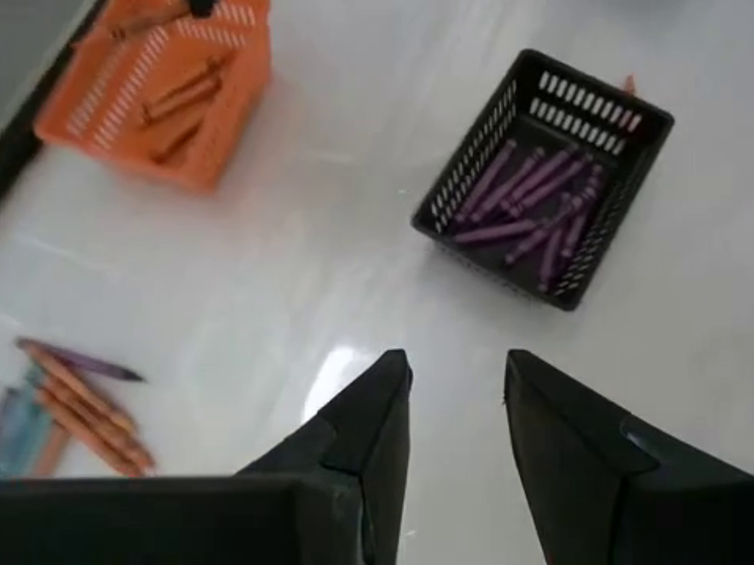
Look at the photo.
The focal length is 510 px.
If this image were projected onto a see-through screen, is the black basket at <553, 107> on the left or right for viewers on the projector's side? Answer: Right.
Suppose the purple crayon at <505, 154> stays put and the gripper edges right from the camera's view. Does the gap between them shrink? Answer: Yes.
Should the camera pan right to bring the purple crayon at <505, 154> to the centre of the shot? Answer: Yes.
